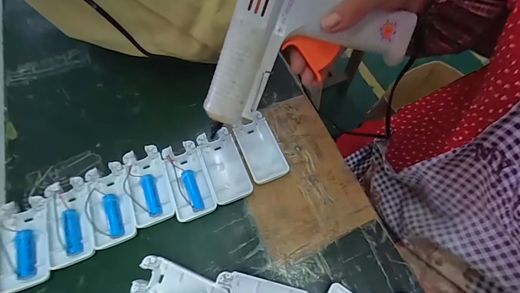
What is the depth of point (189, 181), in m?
0.31
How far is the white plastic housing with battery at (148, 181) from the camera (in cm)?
31.3
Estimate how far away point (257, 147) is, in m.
0.33
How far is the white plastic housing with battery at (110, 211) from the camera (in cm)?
30.2
